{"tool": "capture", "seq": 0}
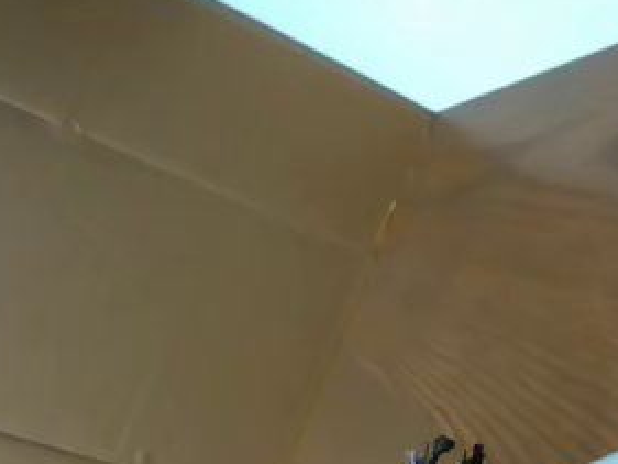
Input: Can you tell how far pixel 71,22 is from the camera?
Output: Its depth is about 92.6 cm.
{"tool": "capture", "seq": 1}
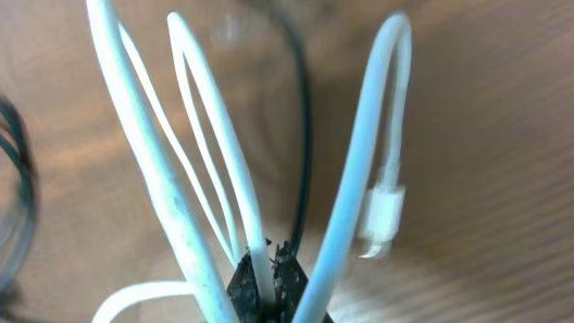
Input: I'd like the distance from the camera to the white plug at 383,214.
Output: 15.5 cm or so.
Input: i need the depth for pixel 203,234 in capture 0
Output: About 95.8 cm from the camera.
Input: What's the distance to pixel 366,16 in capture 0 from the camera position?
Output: The depth is 79.2 cm.
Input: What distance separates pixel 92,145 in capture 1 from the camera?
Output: Somewhere near 17.8 cm.
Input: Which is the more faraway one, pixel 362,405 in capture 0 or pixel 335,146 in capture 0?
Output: Farther: pixel 335,146 in capture 0
